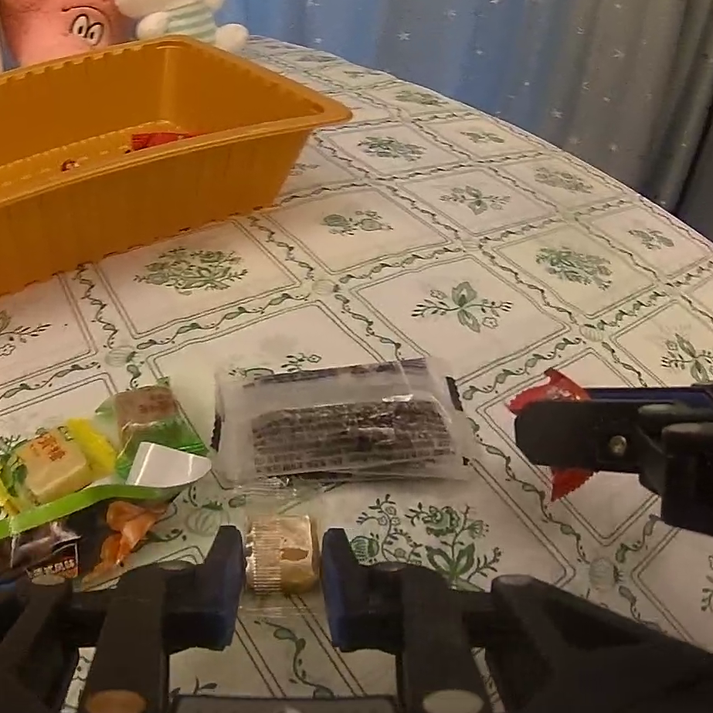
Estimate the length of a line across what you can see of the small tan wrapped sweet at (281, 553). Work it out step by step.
Physical size ≈ 2.3 cm
Endpoints: (281, 514), (283, 594)
Apparent size = √((283 − 281)² + (594 − 514)²) = 80 px
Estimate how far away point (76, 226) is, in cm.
25.1
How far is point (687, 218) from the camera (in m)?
1.047
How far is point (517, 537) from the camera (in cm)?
17.9
